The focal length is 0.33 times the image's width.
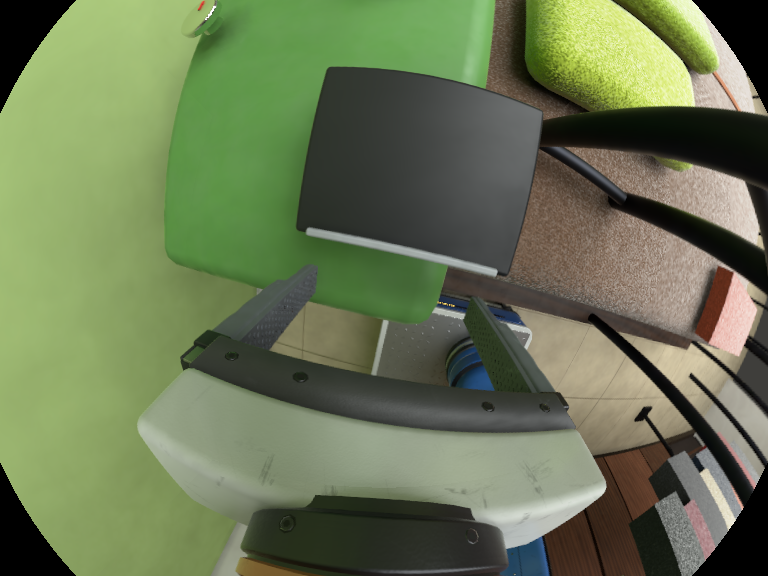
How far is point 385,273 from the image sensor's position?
24.0 centimetres

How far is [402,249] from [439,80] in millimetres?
122

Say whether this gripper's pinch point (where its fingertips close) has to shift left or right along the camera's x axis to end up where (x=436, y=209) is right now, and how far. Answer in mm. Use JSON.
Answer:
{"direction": "right", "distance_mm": 27}

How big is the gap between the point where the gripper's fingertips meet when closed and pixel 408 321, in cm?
6.4

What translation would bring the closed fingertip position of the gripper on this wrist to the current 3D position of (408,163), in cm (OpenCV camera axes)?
(0.8, -8.6, -5.8)

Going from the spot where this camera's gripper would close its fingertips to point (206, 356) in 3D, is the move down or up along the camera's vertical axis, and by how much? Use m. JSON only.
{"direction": "down", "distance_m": 0.016}

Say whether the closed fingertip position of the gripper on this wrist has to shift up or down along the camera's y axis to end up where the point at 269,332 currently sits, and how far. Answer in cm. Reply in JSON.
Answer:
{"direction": "down", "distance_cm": 1.8}

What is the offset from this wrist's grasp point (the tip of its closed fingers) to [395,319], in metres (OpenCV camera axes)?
(0.005, 0.028, 0.055)

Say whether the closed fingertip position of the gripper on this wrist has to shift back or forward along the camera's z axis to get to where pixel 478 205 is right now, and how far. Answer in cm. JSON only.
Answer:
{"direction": "back", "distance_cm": 5.4}

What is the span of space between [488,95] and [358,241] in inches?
5.44

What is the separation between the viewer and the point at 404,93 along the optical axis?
134 mm

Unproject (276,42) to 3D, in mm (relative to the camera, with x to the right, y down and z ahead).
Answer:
(-117, -268, 166)

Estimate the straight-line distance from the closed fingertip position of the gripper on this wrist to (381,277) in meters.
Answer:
0.04

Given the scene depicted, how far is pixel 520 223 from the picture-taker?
0.503 feet

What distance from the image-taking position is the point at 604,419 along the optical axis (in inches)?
47.62

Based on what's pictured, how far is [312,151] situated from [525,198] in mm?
150

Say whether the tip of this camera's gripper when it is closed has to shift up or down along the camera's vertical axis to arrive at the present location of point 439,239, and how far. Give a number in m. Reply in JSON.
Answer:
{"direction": "up", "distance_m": 0.038}

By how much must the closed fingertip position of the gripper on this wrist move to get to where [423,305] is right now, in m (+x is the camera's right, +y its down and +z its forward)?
(0.032, 0.012, 0.041)

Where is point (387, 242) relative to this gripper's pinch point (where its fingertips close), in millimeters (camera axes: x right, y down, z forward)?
(-5, -36, -38)

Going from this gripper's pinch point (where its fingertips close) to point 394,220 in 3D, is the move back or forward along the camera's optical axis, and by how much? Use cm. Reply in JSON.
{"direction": "back", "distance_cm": 4.4}
